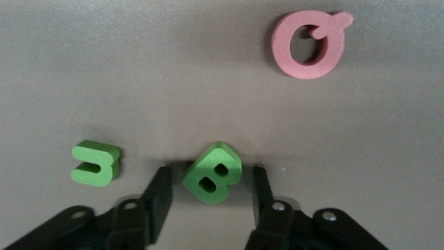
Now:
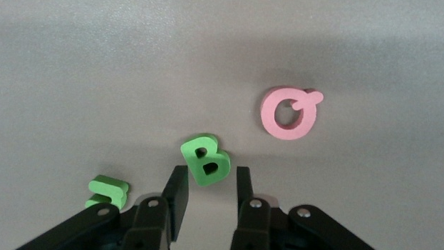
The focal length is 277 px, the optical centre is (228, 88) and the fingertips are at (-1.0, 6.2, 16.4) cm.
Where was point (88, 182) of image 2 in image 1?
[71, 149]
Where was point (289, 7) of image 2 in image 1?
out of view
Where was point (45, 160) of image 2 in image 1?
[20, 127]
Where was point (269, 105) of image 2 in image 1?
[282, 34]
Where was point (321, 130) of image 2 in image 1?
[349, 65]
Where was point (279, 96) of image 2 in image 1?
[295, 21]
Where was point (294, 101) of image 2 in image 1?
[315, 28]
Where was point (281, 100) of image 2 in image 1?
[298, 27]
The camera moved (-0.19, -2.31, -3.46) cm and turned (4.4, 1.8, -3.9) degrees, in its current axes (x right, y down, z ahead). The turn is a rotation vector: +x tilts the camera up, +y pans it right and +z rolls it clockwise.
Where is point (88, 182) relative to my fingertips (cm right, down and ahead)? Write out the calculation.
Same point in image 1: (71, 149)
Lens distortion: small
Without the rotation = (71, 149) rotated by (-4.4, -1.8, 3.9) degrees = (51, 161)
Shift in x = 51 - 88 = -37 px
Pixels from centre = 51 - 228 = -177 px
Depth = (focal length * move right - pixels from centre * move ahead) / shift = (277 * (-0.19) - (-177) * (-3.46)) / (-37) = (-52.63 - 612.42) / (-37) = -665.05 / (-37) = 18.0 cm
Right of the camera = (x - centre x) * depth / focal length = (88 - 228) * 18.0 / 277 = -9.1 cm
Down from the camera = (y - centre y) * depth / focal length = (182 - 88) * 18.0 / 277 = 6.1 cm
From the fingertips = (right, down, depth) - fingertips = (-9.1, 6.1, 18.0) - (-1.0, 6.2, 16.4) = (-8.1, -0.1, 1.6) cm
Is that point where the fingertips would close? no
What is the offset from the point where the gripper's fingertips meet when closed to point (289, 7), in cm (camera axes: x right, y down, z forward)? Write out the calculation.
Same point in image 1: out of view, so can't triangulate
Estimated depth ≈ 16.2 cm
Right of the camera = (x - centre x) * depth / focal length = (289 - 228) * 16.2 / 277 = 3.6 cm
Down from the camera = (y - centre y) * depth / focal length = (7 - 88) * 16.2 / 277 = -4.7 cm
From the fingertips = (right, down, depth) - fingertips = (3.6, -4.7, 16.2) - (-1.0, 6.2, 16.4) = (4.6, -10.9, -0.2) cm
Is that point where the fingertips would close? no
